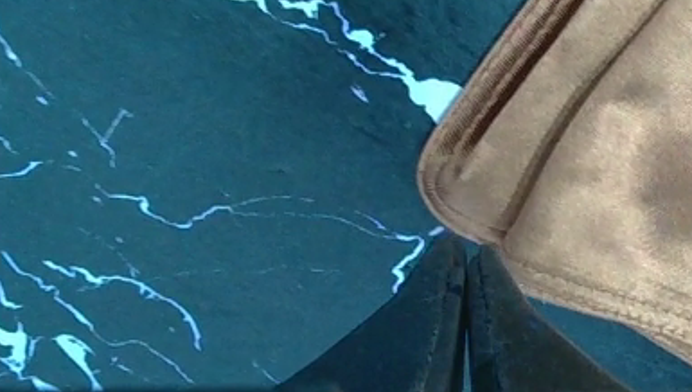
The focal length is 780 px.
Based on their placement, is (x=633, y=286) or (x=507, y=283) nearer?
(x=507, y=283)

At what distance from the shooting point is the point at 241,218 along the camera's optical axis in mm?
181

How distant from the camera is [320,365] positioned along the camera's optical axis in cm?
8.8

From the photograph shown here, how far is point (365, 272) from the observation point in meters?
0.185

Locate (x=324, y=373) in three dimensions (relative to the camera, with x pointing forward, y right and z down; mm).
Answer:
(87, -2, 19)

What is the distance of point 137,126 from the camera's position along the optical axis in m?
0.174

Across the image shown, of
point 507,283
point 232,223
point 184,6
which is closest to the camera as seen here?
point 507,283

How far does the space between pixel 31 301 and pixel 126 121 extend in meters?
0.054

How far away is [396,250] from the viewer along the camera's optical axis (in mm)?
181

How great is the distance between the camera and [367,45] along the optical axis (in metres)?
0.160

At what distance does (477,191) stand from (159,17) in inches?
2.92

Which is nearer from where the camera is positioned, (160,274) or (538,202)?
(538,202)

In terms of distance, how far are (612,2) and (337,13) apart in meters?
0.055

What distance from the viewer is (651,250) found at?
0.556 feet

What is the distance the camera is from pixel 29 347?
204 mm

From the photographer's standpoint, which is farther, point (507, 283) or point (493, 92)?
point (493, 92)

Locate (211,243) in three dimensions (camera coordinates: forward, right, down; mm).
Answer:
(185, -30, 11)

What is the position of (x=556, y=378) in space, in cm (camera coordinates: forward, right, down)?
(8.0, 2.2, 1.9)

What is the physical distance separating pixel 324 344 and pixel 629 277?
7.6cm

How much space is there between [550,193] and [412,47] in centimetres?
4.3

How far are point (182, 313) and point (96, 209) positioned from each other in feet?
0.105

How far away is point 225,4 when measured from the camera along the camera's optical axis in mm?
159

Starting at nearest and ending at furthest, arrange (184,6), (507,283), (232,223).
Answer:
(507,283)
(184,6)
(232,223)
